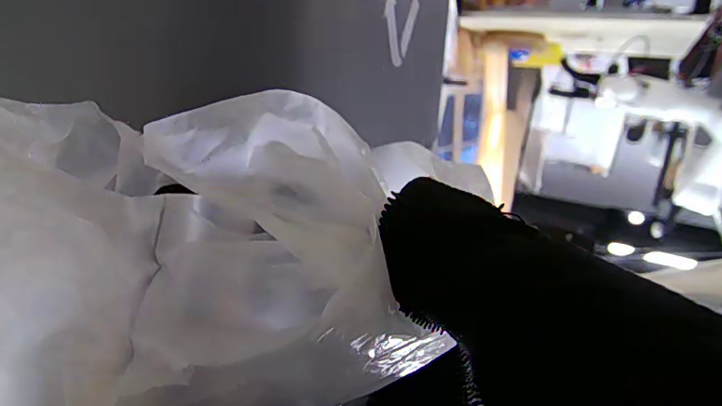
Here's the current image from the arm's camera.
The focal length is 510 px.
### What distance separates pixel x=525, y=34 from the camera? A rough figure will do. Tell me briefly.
7 feet, roughly.

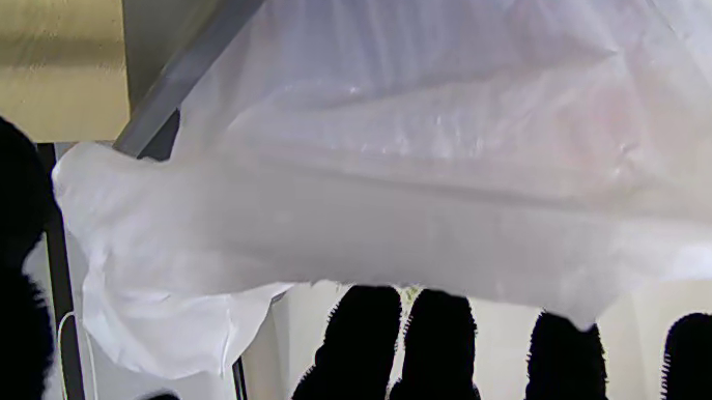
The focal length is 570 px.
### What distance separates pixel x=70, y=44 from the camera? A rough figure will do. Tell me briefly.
2 feet, roughly.

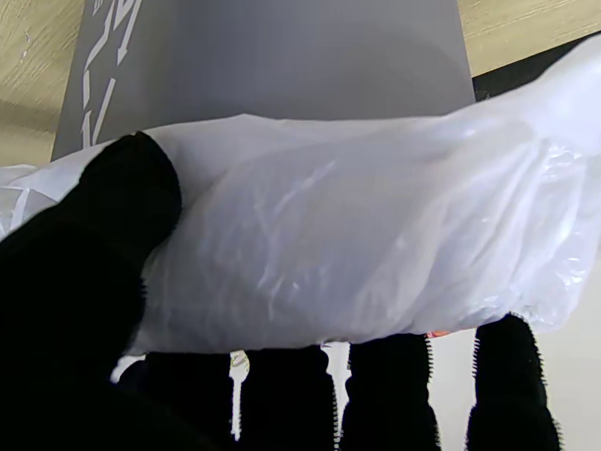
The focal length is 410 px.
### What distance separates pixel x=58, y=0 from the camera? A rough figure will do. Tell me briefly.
1 foot, roughly.

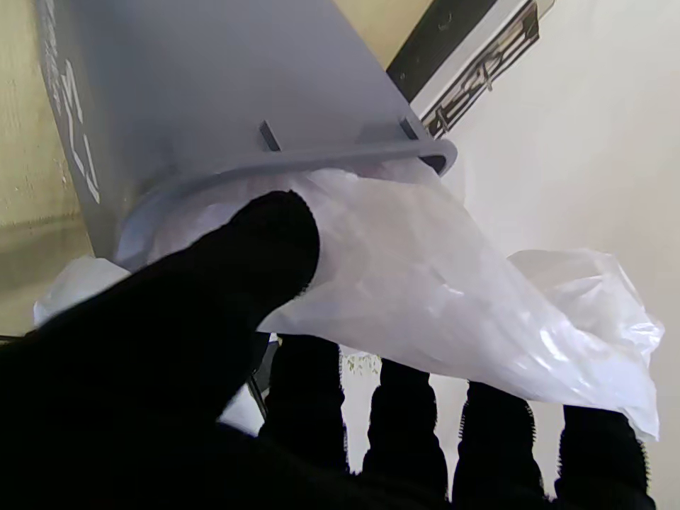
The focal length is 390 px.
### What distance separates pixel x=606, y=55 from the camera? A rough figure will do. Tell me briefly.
1 foot, roughly.

